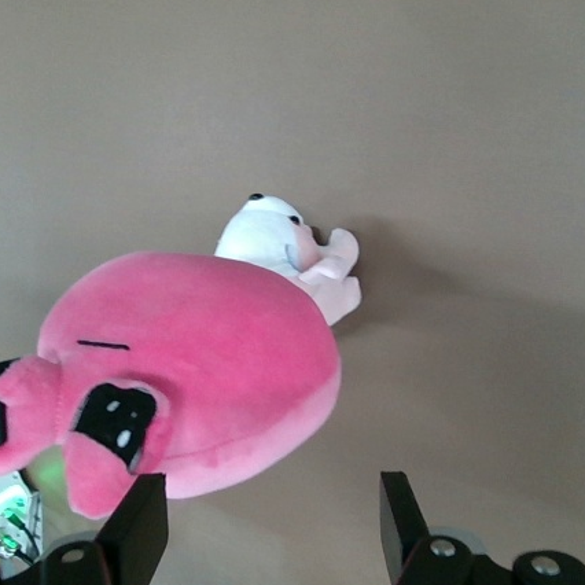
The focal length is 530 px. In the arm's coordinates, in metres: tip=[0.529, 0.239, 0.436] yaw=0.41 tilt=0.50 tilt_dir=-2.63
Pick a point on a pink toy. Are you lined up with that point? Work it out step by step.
Pink toy: pixel (206, 361)
Spot straight below the gripper: (497, 294)
Error right in the image ≈ -0.082 m
Error up in the image ≈ 0.014 m (as if seen from straight overhead; perspective puts the point's pixel below the landing spot)
Image right, in the arm's axes = (cos(yaw), sin(yaw)) = (cos(0.41), sin(0.41)) = (0.917, 0.399)
Image up, in the arm's axes = (-sin(yaw), cos(yaw)) = (-0.399, 0.917)
Move = error right × image right + error up × image up = -0.082 × (0.917, 0.399) + 0.014 × (-0.399, 0.917) = (-0.081, -0.020) m
Goal = tip + move = (0.529, 0.239) + (-0.081, -0.020) = (0.448, 0.219) m
Length of the move = √((-0.081)² + (-0.020)²) = 0.083 m
Lined up (within 0.02 m)? 0.083 ≥ 0.02, so no
